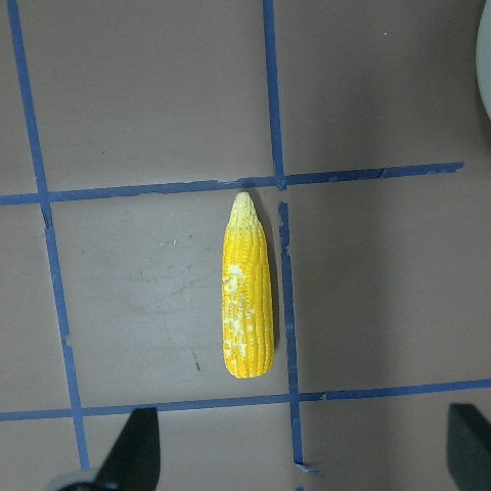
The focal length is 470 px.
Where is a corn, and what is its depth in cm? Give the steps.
Pixel: (247, 312)
Endpoints: (243, 192), (249, 376)
Apparent size = √((249 − 243)² + (376 − 192)²) = 184 px
Real size ≈ 18.5 cm
Distance = focal length × real size ÷ apparent size = 470 × 18.5 ÷ 184 = 47.3 cm
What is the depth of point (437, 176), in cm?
48.0
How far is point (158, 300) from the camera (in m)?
0.506
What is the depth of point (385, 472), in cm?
54.7
